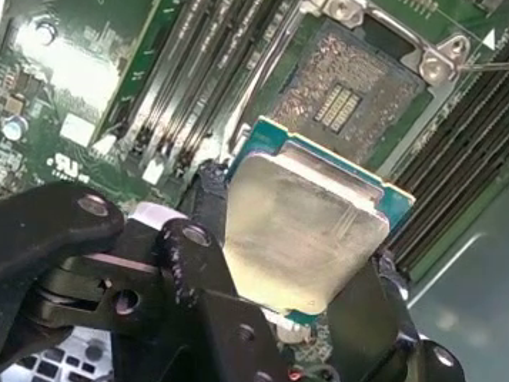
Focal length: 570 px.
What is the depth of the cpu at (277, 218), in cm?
15.0
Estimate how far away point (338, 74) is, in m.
0.24
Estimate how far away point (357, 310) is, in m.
0.14
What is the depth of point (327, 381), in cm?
33.7
